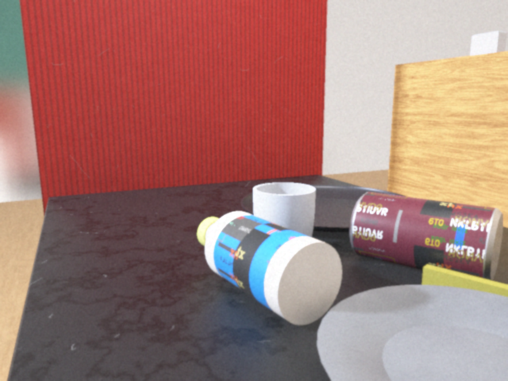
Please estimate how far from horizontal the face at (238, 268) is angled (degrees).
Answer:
86
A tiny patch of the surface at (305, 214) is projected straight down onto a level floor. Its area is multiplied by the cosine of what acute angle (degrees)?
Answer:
88
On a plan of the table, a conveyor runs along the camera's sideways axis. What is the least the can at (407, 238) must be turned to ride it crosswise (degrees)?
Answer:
53
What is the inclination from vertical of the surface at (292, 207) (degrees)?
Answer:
1
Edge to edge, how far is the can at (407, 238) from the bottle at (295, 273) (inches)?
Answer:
3.0
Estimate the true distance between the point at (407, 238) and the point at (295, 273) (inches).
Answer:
5.5
